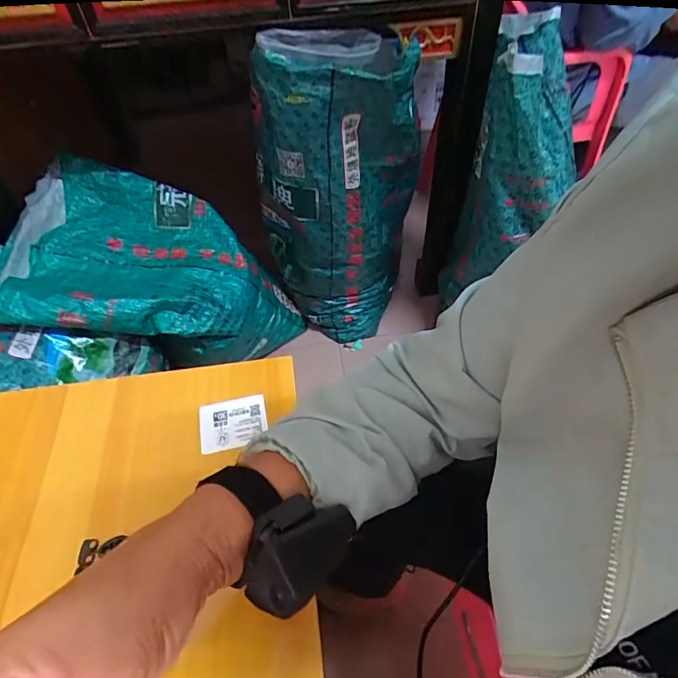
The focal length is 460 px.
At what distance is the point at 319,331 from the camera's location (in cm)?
111.8

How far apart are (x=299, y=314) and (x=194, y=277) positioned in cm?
30.4

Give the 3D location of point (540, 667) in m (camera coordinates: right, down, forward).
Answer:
(0.091, 0.149, 0.208)

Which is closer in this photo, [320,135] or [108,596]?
[108,596]

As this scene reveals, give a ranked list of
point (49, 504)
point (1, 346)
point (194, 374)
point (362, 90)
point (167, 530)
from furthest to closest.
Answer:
point (1, 346) → point (362, 90) → point (194, 374) → point (49, 504) → point (167, 530)

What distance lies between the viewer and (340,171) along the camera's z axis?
2.496ft

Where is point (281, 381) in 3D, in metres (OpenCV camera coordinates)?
(-0.056, 0.041, 0.441)

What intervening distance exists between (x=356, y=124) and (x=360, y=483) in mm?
605

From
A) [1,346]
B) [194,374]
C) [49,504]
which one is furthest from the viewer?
[1,346]

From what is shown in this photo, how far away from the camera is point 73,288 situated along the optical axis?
0.816m

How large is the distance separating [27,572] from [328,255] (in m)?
0.716

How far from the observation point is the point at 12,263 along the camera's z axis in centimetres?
80.4

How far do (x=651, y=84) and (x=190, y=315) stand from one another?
110.6cm

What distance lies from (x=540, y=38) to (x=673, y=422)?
0.770 m

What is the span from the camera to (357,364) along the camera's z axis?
109.6 centimetres

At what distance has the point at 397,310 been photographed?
1.120 metres

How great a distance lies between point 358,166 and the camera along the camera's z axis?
78.7 cm

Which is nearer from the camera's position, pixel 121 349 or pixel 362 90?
pixel 362 90

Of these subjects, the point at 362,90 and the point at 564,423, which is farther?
the point at 362,90

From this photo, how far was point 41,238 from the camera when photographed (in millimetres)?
846

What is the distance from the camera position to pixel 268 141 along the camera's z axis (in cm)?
72.9

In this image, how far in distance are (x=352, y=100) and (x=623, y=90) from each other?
696 millimetres

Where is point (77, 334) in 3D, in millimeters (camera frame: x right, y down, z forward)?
(-451, -8, 791)
